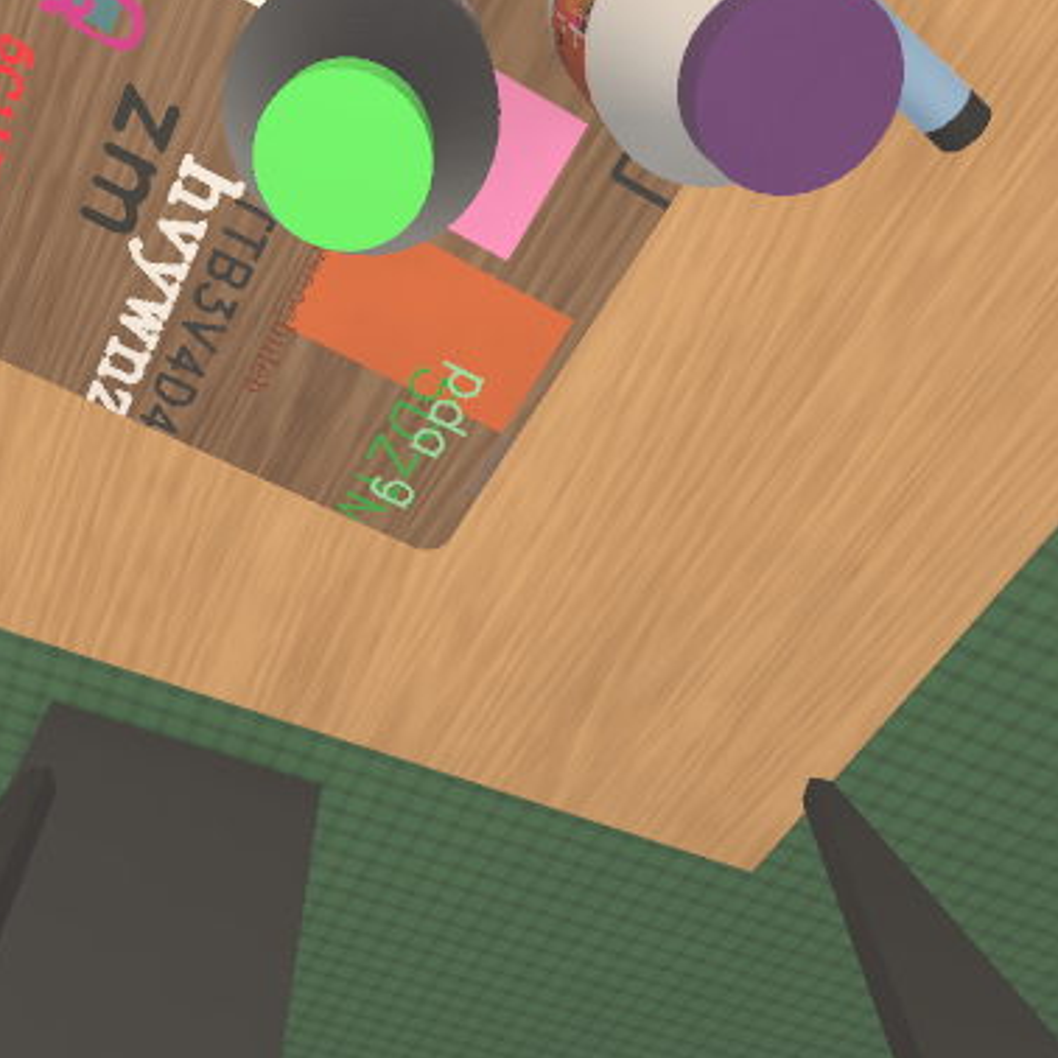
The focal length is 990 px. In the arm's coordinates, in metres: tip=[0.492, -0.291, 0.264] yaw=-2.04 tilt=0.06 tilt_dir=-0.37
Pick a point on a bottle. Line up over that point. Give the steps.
Bottle: pixel (356, 113)
Spot straight below the gripper: (442, 226)
Offset right in the image ≈ -0.014 m
Offset up in the image ≈ 0.054 m
Image right, in the arm's axes = (cos(yaw), sin(yaw)) = (cos(-2.04), sin(-2.04)) = (-0.452, -0.892)
Image up, in the arm's axes = (-sin(yaw), cos(yaw)) = (0.892, -0.452)
Move = offset right * image right + offset up * image up = -0.014 * (-0.452, -0.892) + 0.054 * (0.892, -0.452) = (0.054, -0.012) m
New position = tip + move = (0.492, -0.291) + (0.054, -0.012) = (0.546, -0.303) m
Length of the move = sqrt(0.054^2 + (-0.012)^2) = 0.055 m
Lined up before moving (within 0.02 m)? 0.055 >= 0.02, so no
